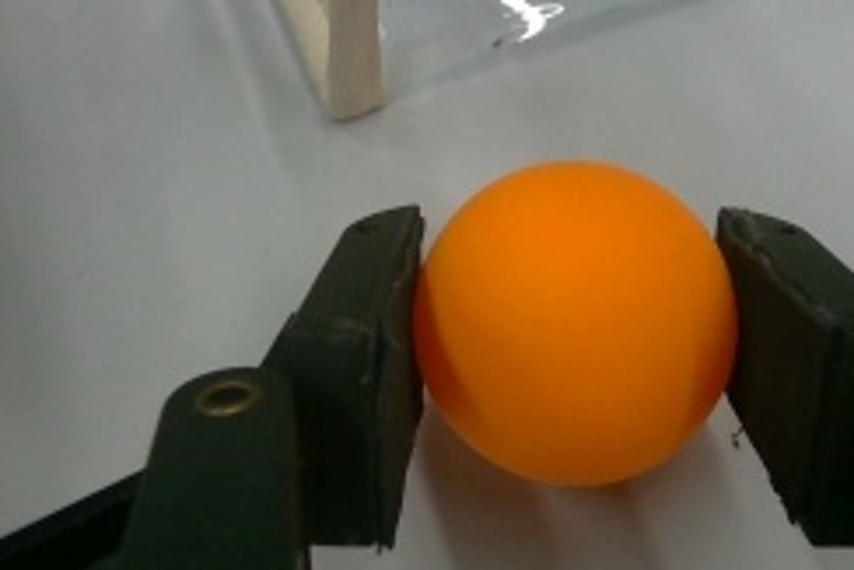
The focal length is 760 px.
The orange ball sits 3 inches from the camera.
